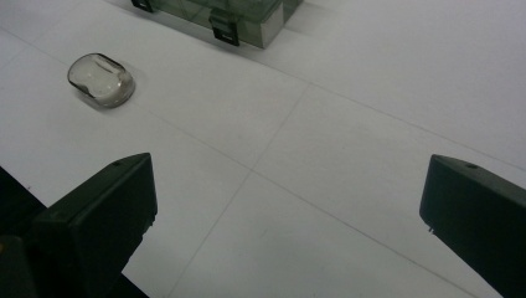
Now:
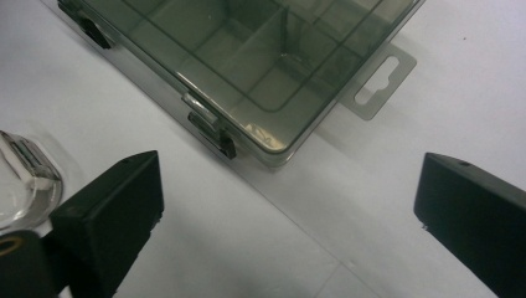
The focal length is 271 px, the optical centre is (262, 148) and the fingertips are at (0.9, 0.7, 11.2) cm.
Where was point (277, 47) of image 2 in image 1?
out of view
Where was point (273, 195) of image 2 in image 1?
[265, 60]
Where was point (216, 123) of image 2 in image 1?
[226, 11]
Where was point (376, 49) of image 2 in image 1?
out of view
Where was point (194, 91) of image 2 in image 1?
out of view
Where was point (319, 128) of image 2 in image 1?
[287, 26]
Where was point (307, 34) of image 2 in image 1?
out of view
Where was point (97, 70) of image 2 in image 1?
[147, 26]
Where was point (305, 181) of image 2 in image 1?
[282, 51]
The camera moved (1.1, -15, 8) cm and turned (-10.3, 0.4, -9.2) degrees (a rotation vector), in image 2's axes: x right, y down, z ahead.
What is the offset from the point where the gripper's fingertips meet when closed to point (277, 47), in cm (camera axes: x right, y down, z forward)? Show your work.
Match in image 1: out of view, so can't triangulate
Estimated depth ≈ 15.9 cm
Right of the camera = (x − centre x) × depth ÷ focal length = (277 − 262) × 15.9 ÷ 271 = 0.9 cm
Down from the camera = (y − centre y) × depth ÷ focal length = (47 − 148) × 15.9 ÷ 271 = -5.9 cm
From the fingertips = (right, down, depth) − fingertips = (0.9, -5.9, 15.9) − (0.9, 0.7, 11.2) = (0.0, -6.6, 4.7) cm
If I closed now, would that point be between the fingertips? no
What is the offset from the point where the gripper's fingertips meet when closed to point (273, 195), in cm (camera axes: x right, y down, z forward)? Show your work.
Match in image 1: (265, 60)
Lens distortion: small
Without the rotation = (265, 60) rotated by (10.3, -0.4, 9.2) degrees = (283, 4)
Shift in y = 4 − 195 = -191 px
Pixels from centre = 4 − 148 = -144 px
Depth = (focal length × move down − pixels from centre × move ahead) ÷ shift = (271 × (-15) − (-144) × 8) ÷ (-191) = (-4065 − (-1152)) ÷ (-191) = -2913 ÷ (-191) = 15.3 cm
Right of the camera = (x − centre x) × depth ÷ focal length = (273 − 262) × 15.3 ÷ 271 = 0.6 cm
Down from the camera = (y − centre y) × depth ÷ focal length = (195 − 148) × 15.3 ÷ 271 = 2.7 cm
From the fingertips = (right, down, depth) − fingertips = (0.6, 2.7, 15.3) − (0.9, 0.7, 11.2) = (-0.3, 2.0, 4.1) cm
If I closed now, would that point be between the fingertips? no
